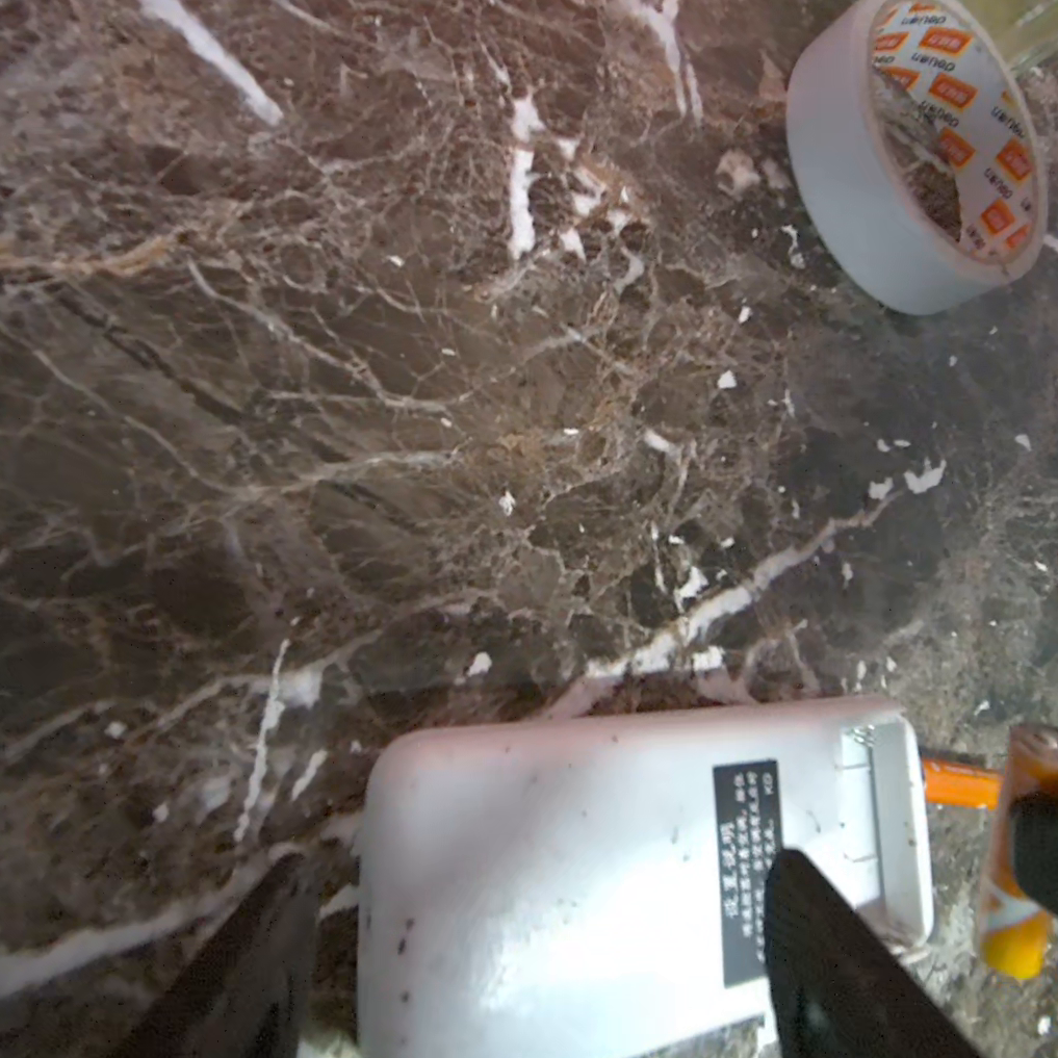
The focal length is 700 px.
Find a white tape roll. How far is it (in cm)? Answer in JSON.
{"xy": [905, 34], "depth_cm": 22.5}
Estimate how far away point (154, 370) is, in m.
0.121
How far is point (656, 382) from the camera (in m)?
0.172
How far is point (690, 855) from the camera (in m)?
0.132
